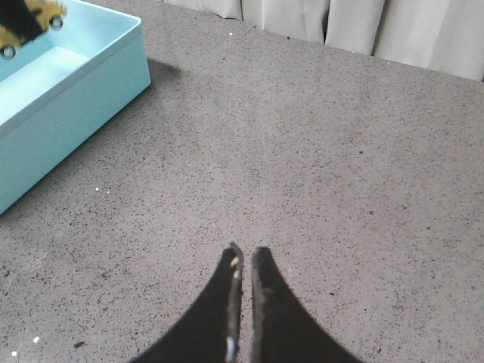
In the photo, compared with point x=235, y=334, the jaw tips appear higher.
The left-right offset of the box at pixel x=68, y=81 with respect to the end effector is 20.1cm to the left.
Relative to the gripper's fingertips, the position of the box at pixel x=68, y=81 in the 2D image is higher.
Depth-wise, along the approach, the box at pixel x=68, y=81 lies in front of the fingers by 34.9cm.
